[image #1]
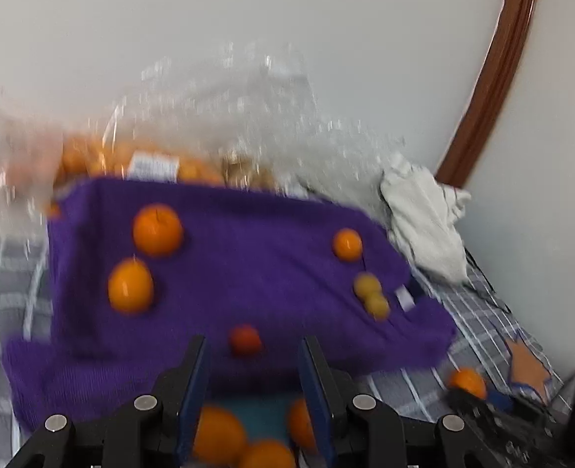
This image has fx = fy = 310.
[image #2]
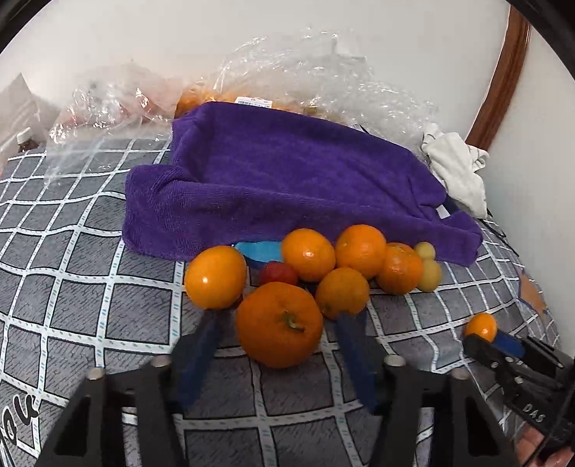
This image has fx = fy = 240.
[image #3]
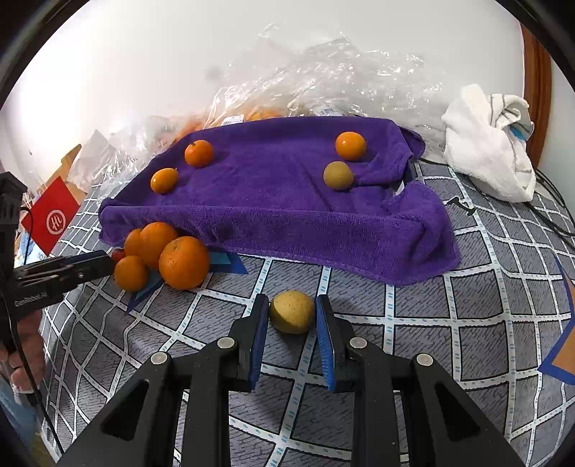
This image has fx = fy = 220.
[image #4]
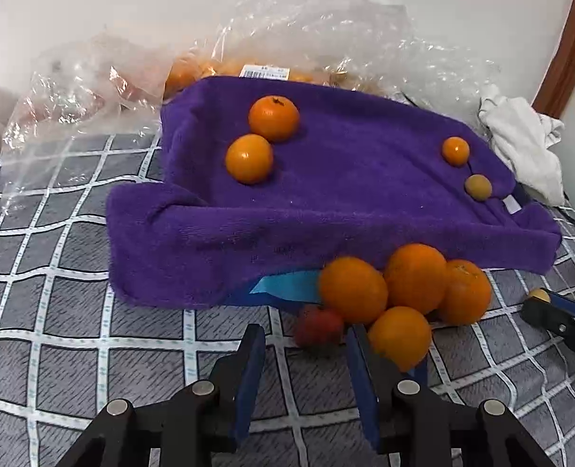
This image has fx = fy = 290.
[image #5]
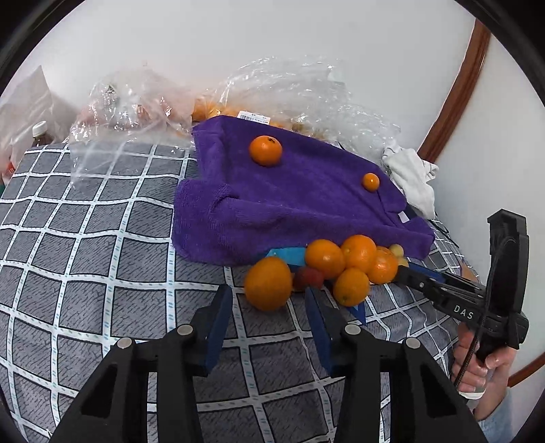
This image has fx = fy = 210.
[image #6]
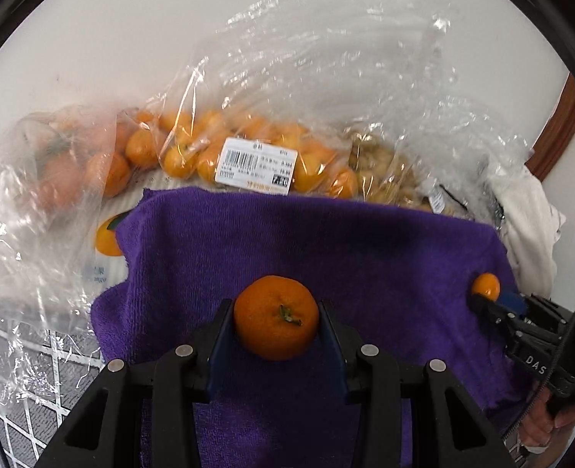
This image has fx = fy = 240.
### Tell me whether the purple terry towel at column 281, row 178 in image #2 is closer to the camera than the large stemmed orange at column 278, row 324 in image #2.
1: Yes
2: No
2

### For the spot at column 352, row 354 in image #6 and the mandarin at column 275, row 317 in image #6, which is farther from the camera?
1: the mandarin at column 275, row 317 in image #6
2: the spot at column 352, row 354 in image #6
1

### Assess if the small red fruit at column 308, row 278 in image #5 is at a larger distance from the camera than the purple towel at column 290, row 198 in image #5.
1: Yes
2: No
2

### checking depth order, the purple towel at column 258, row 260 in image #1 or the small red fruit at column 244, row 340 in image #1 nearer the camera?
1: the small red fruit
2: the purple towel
1

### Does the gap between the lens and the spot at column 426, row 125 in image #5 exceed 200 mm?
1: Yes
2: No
1

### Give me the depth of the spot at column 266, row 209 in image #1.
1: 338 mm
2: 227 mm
1

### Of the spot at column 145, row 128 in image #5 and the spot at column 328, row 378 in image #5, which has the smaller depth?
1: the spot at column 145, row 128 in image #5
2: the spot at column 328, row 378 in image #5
2

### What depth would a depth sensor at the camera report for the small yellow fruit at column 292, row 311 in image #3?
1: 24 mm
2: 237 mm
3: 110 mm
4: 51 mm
3

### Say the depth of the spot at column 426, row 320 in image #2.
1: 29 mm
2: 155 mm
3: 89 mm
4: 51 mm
2

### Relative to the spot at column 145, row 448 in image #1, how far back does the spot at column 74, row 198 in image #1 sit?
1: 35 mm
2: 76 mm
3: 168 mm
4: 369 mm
3

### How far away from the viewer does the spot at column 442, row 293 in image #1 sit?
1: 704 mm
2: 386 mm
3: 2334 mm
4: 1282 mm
2

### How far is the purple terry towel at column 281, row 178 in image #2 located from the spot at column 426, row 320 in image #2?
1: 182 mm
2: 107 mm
1

